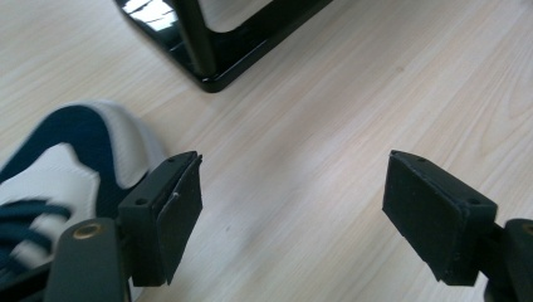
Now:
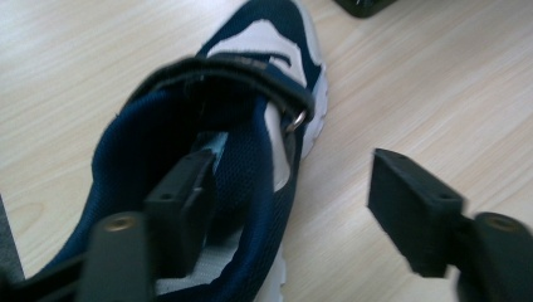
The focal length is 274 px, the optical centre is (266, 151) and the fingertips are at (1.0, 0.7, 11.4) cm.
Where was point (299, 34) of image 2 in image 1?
[105, 155]
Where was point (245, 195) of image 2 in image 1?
out of view
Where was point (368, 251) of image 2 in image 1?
out of view
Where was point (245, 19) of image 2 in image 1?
[39, 148]
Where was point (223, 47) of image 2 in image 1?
[0, 193]
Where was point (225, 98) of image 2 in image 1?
out of view
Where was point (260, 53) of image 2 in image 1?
[34, 206]
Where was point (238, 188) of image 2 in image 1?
out of view
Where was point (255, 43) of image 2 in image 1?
[40, 183]
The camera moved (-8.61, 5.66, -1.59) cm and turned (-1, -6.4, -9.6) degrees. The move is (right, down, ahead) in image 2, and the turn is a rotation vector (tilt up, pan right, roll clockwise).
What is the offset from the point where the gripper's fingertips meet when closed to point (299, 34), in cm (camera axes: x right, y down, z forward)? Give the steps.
Same point in image 1: (105, 155)
Lens distortion: small
Corrected for the turn = (105, 155) rotated by (1, 6.4, 9.6) degrees = (145, 127)
Parallax in x = 145 − 299 = -154 px
Pixels from centre = 145 − 266 = -121 px
Depth = (focal length × move right − pixels from centre × move ahead) ÷ parallax = (274 × (-8.61) − (-121) × (-1.59)) ÷ (-154) = (-2359.14 − 192.39) ÷ (-154) = -2551.53 ÷ (-154) = 16.6 cm
Right of the camera = (x − centre x) × depth ÷ focal length = (299 − 266) × 16.6 ÷ 274 = 2.0 cm
Down from the camera = (y − centre y) × depth ÷ focal length = (34 − 151) × 16.6 ÷ 274 = -7.1 cm
Offset = (right, down, depth) − fingertips = (2.0, -7.1, 16.6) − (1.0, 0.7, 11.4) = (1.0, -7.8, 5.2) cm
Between the fingers? no
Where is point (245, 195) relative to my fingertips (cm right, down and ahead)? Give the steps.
Same point in image 1: out of view, so can't triangulate
Estimated depth ≈ 11.9 cm
Right of the camera = (x − centre x) × depth ÷ focal length = (245 − 266) × 11.9 ÷ 274 = -0.9 cm
Down from the camera = (y − centre y) × depth ÷ focal length = (195 − 151) × 11.9 ÷ 274 = 1.9 cm
Offset = (right, down, depth) − fingertips = (-0.9, 1.9, 11.9) − (1.0, 0.7, 11.4) = (-1.9, 1.2, 0.5) cm
Between the fingers? maybe
